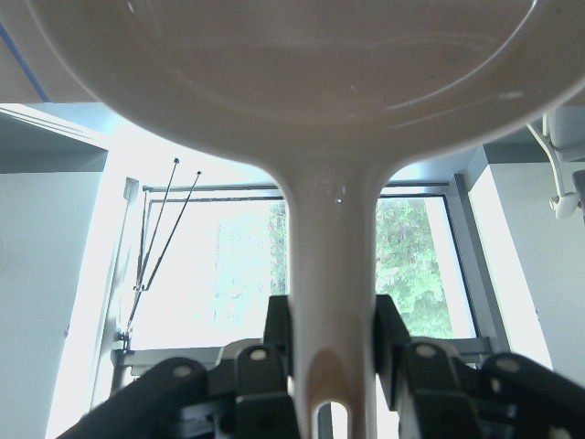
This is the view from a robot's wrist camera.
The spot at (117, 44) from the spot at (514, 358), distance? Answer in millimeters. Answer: 169 millimeters
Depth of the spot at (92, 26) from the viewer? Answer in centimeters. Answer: 15.6 centimeters
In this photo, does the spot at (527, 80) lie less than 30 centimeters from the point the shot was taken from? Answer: yes
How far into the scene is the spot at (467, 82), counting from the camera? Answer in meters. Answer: 0.168 meters
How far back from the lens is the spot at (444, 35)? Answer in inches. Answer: 6.7 inches
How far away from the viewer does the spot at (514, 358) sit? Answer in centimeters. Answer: 10.5 centimeters
